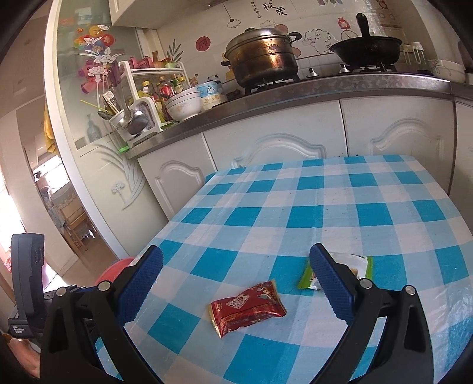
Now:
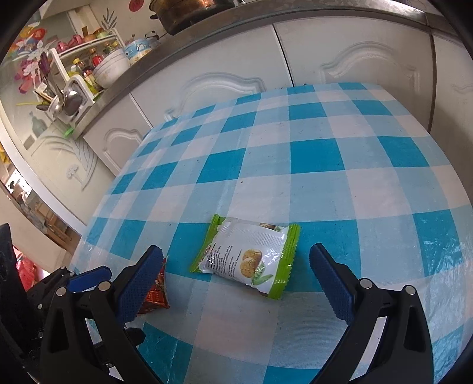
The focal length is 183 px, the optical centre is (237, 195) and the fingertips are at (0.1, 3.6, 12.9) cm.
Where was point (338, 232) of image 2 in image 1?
[392, 261]
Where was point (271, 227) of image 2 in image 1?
[359, 256]
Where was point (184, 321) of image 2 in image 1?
[291, 328]
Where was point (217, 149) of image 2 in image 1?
[298, 203]
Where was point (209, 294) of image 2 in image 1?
[313, 305]
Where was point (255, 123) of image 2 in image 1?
[325, 186]
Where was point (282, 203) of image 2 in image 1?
[358, 244]
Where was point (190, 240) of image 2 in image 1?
[291, 268]
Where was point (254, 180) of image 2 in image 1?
[336, 229]
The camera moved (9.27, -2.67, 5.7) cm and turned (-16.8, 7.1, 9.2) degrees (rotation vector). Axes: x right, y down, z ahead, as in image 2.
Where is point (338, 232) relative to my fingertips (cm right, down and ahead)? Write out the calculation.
In image 1: (392, 261)
Lens distortion: too large to triangulate
Depth ≈ 12.3 cm
Right of the camera ≈ 7.7 cm
Down from the camera ≈ 2.8 cm
Offset = (right, down, depth) − fingertips = (7.7, 2.8, 12.3) − (0.1, 3.6, 12.9) = (7.6, -0.8, -0.6) cm
Between the fingers? no
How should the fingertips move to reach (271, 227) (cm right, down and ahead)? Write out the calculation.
In image 1: (359, 256)
Lens distortion: too large to triangulate
Depth ≈ 12.6 cm
Right of the camera = (x − centre x) × depth / focal length = (271 − 237) × 12.6 / 183 = 2.3 cm
Down from the camera = (y − centre y) × depth / focal length = (227 − 195) × 12.6 / 183 = 2.2 cm
Offset = (right, down, depth) − fingertips = (2.3, 2.2, 12.6) − (0.1, 3.6, 12.9) = (2.2, -1.4, -0.3) cm
Between the fingers? maybe
